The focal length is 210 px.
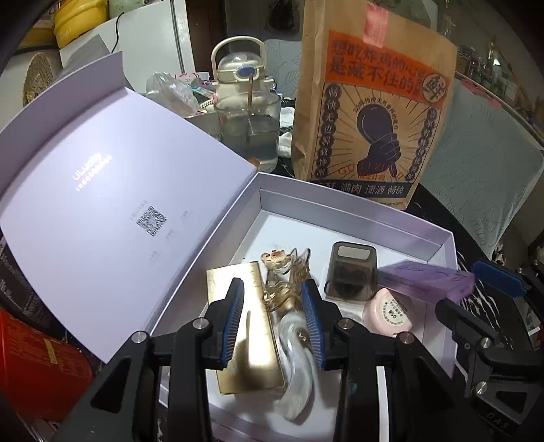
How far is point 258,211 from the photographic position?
24.0 cm

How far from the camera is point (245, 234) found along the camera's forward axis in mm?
224

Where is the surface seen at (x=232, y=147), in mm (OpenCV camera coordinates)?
(-53, -113, 267)

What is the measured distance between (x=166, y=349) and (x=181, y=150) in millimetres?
169

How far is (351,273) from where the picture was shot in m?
0.159

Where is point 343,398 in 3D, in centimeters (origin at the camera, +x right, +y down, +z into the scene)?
(2.2, 5.0, 4.4)

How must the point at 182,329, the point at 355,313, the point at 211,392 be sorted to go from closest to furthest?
the point at 182,329, the point at 211,392, the point at 355,313

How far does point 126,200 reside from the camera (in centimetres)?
13.5

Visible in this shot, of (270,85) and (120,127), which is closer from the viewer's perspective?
(120,127)

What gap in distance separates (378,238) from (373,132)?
0.111m

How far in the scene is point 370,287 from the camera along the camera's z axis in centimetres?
15.5

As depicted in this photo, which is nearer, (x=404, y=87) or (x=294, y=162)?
(x=404, y=87)

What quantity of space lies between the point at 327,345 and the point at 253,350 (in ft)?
0.243

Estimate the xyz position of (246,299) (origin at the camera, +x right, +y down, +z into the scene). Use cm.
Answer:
(-1.8, 5.1, 14.6)

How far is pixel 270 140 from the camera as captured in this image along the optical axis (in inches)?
10.97

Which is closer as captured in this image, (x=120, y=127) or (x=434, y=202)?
(x=120, y=127)

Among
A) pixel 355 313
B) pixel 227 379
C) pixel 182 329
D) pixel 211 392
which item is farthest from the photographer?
pixel 355 313

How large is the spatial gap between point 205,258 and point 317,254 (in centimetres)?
11.1

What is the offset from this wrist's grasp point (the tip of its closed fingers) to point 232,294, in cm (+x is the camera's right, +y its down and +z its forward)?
(-1.9, -0.2, -3.0)

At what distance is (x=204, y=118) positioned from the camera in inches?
8.21

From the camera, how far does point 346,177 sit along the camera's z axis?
0.672ft

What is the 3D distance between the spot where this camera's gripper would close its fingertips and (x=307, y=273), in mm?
48

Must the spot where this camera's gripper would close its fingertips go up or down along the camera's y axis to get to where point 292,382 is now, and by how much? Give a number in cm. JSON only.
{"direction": "down", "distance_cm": 6.5}

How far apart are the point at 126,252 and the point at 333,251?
0.170 meters

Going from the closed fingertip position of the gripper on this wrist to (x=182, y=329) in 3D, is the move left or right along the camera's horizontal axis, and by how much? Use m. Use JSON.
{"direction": "left", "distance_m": 0.036}

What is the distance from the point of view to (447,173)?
52.0cm

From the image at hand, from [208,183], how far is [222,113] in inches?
4.91
